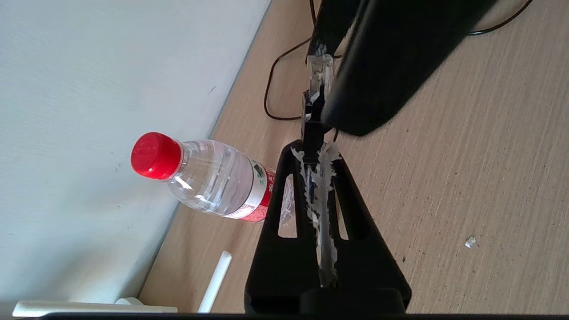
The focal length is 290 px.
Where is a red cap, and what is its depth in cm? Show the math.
Position in the image: (157, 150)
Opposite edges: (134, 146), (178, 166)
Size in the image = √((178 - 134)² + (166 - 146)²) = 48 px
Actual size ≈ 3.3 cm
Distance = focal length × actual size / size in the image = 290 × 3.3 / 48 = 19.9 cm
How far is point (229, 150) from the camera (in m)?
0.258
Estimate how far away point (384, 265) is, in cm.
7.6
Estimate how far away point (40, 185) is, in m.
0.303
